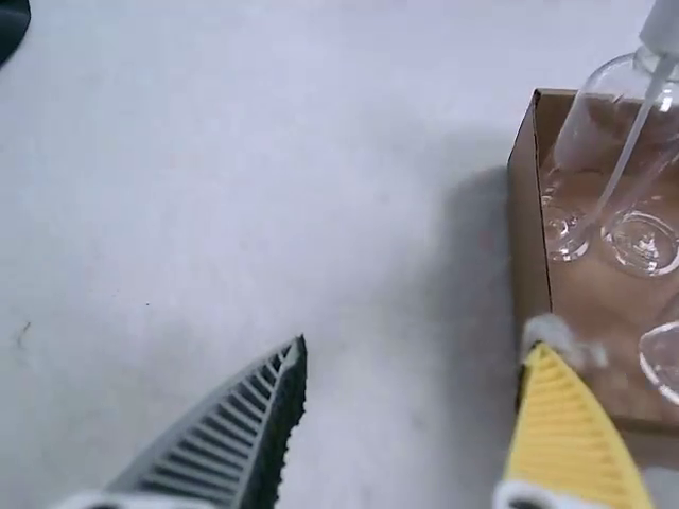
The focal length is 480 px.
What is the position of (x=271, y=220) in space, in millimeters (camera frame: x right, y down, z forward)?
(-37, -19, 252)

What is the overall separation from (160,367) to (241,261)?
0.06m

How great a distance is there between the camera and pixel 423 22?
1.095 ft

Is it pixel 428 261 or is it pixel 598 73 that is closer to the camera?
pixel 598 73

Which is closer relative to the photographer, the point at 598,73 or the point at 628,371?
the point at 598,73

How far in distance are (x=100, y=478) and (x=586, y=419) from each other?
184mm

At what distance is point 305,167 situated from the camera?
27.0 centimetres

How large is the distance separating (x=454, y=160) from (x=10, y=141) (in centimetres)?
26.4

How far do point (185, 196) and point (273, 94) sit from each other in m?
0.09

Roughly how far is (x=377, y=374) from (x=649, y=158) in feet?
0.45

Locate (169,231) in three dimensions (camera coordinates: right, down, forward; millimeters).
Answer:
(-89, -12, 250)

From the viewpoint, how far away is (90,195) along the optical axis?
264mm

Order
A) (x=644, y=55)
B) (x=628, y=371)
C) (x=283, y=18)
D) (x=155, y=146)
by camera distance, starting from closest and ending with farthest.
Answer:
(x=644, y=55) → (x=628, y=371) → (x=155, y=146) → (x=283, y=18)

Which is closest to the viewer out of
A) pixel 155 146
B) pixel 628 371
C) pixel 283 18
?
pixel 628 371

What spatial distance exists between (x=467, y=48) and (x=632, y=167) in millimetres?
170

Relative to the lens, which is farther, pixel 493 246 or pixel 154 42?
pixel 154 42

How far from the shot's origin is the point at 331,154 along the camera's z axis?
275mm

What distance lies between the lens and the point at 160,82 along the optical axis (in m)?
0.31

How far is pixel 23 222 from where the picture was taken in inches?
10.10

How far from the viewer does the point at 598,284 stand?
23.0cm

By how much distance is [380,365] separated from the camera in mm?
211

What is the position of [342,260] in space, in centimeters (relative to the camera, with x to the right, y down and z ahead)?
(0.1, 0.2, 23.8)

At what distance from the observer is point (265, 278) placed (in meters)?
0.23
